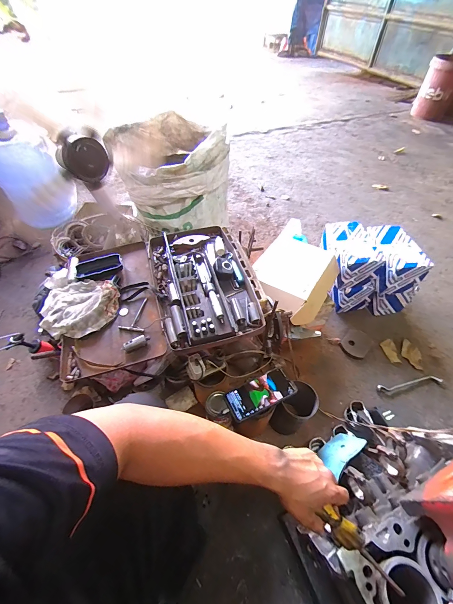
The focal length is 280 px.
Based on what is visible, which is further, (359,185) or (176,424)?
(359,185)

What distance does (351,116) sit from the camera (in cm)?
226.5

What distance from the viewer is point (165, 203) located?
0.908 metres

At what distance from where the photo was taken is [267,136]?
6.779ft

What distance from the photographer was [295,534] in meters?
0.607

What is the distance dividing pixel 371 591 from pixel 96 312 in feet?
2.199

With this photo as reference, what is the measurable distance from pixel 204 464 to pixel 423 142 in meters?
2.590

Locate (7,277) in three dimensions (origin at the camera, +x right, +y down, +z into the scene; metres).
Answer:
(-0.940, -0.107, 1.182)

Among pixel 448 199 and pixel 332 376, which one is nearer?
pixel 332 376

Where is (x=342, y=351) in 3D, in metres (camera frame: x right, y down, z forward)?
(0.401, 0.170, 0.956)

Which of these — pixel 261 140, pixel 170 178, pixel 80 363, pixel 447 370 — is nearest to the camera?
pixel 80 363

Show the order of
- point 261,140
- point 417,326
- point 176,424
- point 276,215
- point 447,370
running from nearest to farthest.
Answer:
point 176,424 < point 447,370 < point 417,326 < point 276,215 < point 261,140

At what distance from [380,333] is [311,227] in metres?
0.649

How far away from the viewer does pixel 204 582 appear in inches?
23.61

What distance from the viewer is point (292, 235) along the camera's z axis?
3.442ft

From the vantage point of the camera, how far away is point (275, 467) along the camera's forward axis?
1.272 feet

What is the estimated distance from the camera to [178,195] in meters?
0.875

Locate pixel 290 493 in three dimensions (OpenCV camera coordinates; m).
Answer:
(0.089, 0.268, 0.387)

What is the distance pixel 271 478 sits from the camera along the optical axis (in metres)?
0.380

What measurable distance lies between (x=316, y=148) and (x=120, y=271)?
183.5cm

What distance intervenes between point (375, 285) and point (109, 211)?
0.878m

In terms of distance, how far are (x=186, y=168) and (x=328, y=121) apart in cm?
196.8

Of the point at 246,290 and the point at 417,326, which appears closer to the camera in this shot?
the point at 246,290
